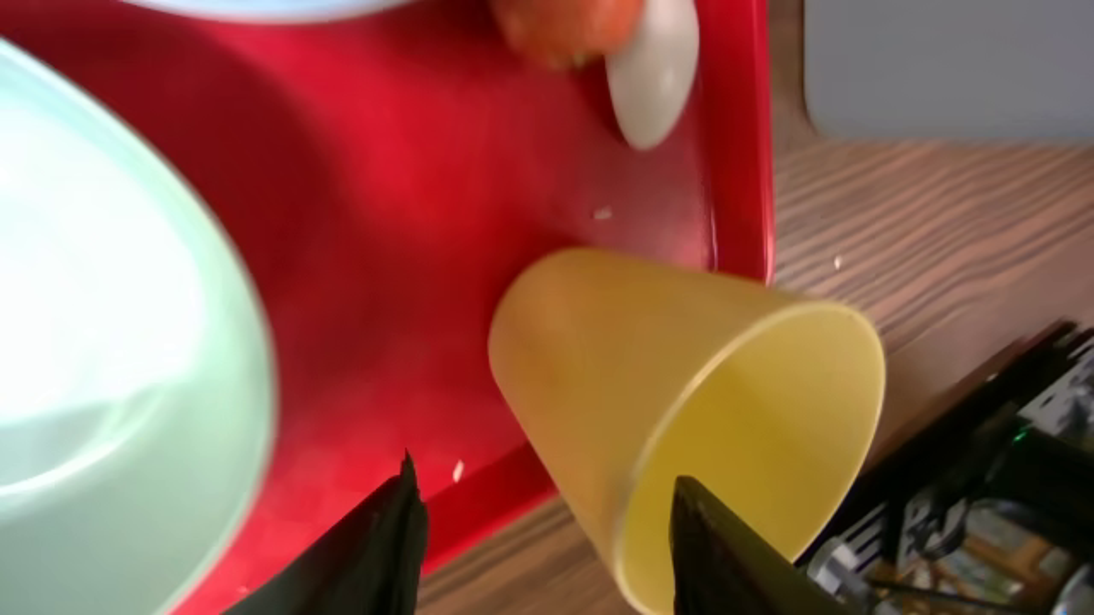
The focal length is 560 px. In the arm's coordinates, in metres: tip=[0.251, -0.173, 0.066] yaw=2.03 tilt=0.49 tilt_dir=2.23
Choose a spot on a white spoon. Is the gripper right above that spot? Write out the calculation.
White spoon: at (652, 77)
Going straight down, the gripper lands at: (418, 340)
Offset right in the picture ≈ 0.069 m
Offset up in the picture ≈ 0.072 m
Picture right, in the arm's axes = (cos(yaw), sin(yaw)) = (cos(2.03), sin(2.03)) = (-0.443, 0.896)
Picture up, in the arm's axes = (-sin(yaw), cos(yaw)) = (-0.896, -0.443)
Move = offset right * picture right + offset up * picture up = 0.069 * (-0.443, 0.896) + 0.072 * (-0.896, -0.443) = (-0.095, 0.030) m
Goal = tip + move = (0.251, -0.173) + (-0.095, 0.030) = (0.156, -0.143) m
Distance to move = sqrt((-0.095)^2 + 0.030^2) = 0.100 m
Lined up (within 0.02 m)? 0.100 >= 0.02, so no
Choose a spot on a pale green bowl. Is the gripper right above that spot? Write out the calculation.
Pale green bowl: at (103, 342)
Going straight down, the gripper lands at: (418, 340)
Offset right in the picture ≈ -0.071 m
Offset up in the picture ≈ 0.015 m
Picture right, in the arm's axes = (cos(yaw), sin(yaw)) = (cos(2.03), sin(2.03)) = (-0.443, 0.896)
Picture up, in the arm's axes = (-sin(yaw), cos(yaw)) = (-0.896, -0.443)
Move = offset right * picture right + offset up * picture up = -0.071 * (-0.443, 0.896) + 0.015 * (-0.896, -0.443) = (0.018, -0.070) m
Goal = tip + move = (0.251, -0.173) + (0.018, -0.070) = (0.269, -0.243) m
Distance to move = sqrt(0.018^2 + (-0.070)^2) = 0.072 m
Lined up (within 0.02 m)? 0.072 >= 0.02, so no
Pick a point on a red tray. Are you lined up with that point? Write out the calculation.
Red tray: at (428, 257)
Going straight down, the gripper lands at: (418, 340)
Offset right in the picture ≈ 0.004 m
Offset up in the picture ≈ 0.025 m
Picture right, in the arm's axes = (cos(yaw), sin(yaw)) = (cos(2.03), sin(2.03)) = (-0.443, 0.896)
Picture up, in the arm's axes = (-sin(yaw), cos(yaw)) = (-0.896, -0.443)
Move = offset right * picture right + offset up * picture up = 0.004 * (-0.443, 0.896) + 0.025 * (-0.896, -0.443) = (-0.024, -0.007) m
Goal = tip + move = (0.251, -0.173) + (-0.024, -0.007) = (0.227, -0.180) m
Distance to move = sqrt((-0.024)^2 + (-0.007)^2) = 0.025 m
Lined up (within 0.02 m)? 0.025 >= 0.02, so no
